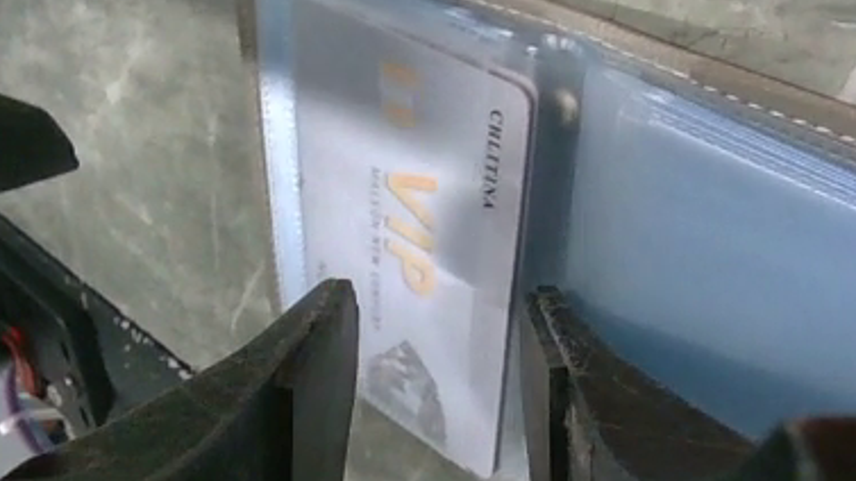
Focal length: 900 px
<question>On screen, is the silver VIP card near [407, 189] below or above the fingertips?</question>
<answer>above</answer>
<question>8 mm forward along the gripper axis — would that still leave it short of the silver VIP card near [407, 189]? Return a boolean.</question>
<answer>true</answer>
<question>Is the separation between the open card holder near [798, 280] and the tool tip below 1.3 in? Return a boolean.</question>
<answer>false</answer>
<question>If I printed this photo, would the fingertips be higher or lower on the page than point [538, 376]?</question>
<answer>higher</answer>
